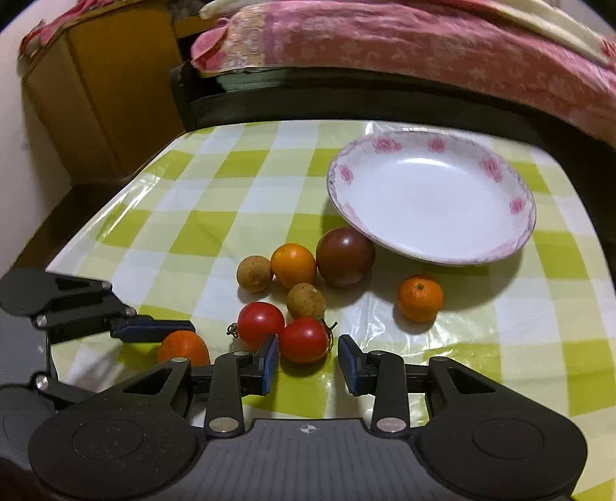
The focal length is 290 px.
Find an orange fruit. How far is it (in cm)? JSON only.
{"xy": [293, 265], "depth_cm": 18.8}
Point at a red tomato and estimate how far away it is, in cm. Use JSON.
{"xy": [304, 339], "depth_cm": 15.8}
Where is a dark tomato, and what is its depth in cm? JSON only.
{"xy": [345, 257], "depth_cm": 18.0}
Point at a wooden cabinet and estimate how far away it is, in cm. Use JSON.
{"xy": [96, 96], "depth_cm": 46.8}
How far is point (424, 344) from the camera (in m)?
0.17
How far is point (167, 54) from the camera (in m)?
0.60
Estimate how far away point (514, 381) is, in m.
0.14
